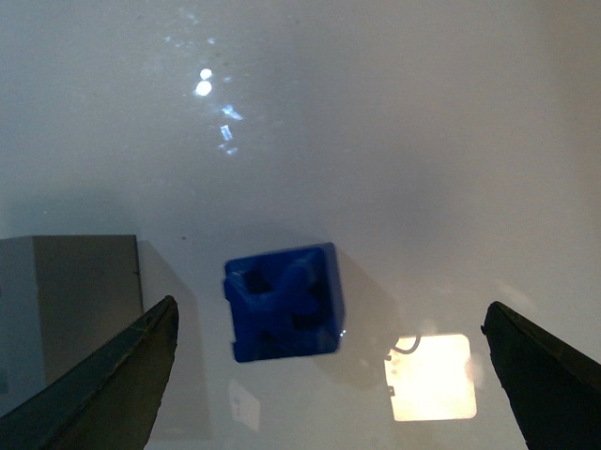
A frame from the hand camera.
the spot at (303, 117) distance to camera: 229 millimeters
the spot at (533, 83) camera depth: 211 millimeters
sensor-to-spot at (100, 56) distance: 251 millimeters
